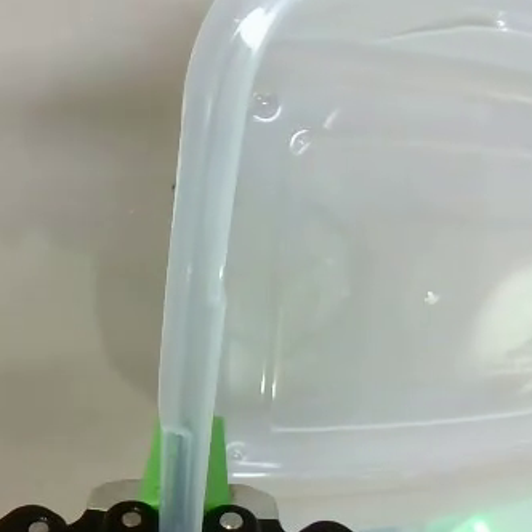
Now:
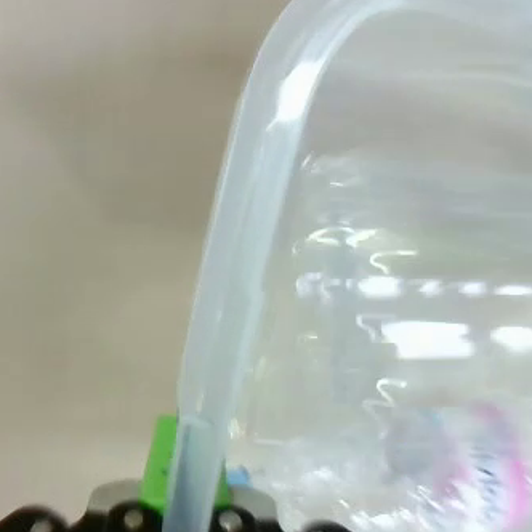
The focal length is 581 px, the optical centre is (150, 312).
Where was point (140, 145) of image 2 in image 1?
out of view
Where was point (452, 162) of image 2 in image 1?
out of view
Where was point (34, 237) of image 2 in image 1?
out of view
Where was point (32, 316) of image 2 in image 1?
out of view
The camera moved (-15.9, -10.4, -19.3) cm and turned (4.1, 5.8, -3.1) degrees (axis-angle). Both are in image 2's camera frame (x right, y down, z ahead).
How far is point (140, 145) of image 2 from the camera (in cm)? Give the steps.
In image 1: out of view, so can't triangulate
Estimated depth ≈ 29.4 cm
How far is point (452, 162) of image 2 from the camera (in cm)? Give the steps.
In image 1: out of view, so can't triangulate
Estimated depth ≈ 30.4 cm
